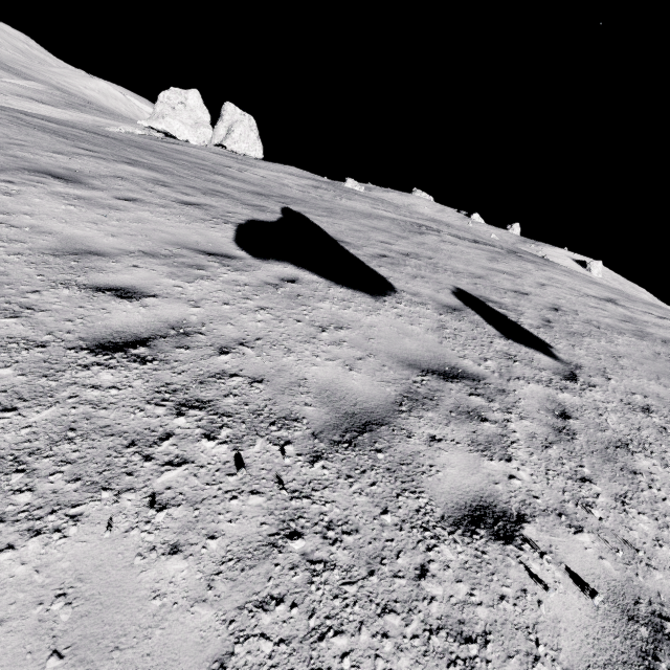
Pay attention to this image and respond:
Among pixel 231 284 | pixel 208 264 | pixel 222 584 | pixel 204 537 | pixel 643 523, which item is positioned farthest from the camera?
pixel 208 264

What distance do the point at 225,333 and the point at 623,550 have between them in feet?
12.6

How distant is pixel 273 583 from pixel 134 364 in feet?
6.62

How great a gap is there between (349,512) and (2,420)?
7.34 feet

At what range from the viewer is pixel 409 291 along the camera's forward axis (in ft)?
21.5

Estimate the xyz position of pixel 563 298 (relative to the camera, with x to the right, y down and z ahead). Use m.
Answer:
(6.81, -1.07, 9.97)

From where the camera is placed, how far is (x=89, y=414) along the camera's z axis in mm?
2279

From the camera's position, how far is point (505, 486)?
274cm

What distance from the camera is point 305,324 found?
423cm

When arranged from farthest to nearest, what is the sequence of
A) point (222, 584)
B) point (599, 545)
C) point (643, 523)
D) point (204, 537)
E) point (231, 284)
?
point (231, 284) → point (643, 523) → point (599, 545) → point (204, 537) → point (222, 584)

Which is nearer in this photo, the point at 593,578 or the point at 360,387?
the point at 593,578

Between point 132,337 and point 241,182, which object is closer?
point 132,337

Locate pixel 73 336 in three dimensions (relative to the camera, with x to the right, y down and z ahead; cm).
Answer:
(-226, 1, 289)

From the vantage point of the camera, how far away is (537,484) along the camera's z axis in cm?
287

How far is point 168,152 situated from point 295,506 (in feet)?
55.6

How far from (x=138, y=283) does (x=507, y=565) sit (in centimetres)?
442

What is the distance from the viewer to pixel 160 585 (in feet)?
5.19

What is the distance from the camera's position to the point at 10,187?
5.51 meters

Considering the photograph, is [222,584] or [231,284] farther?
[231,284]

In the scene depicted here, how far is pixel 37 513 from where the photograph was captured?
5.57 feet

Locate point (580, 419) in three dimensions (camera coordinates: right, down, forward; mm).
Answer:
(2954, 1014, 4031)

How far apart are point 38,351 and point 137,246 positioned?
2.70 meters

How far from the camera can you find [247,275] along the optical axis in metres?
5.05
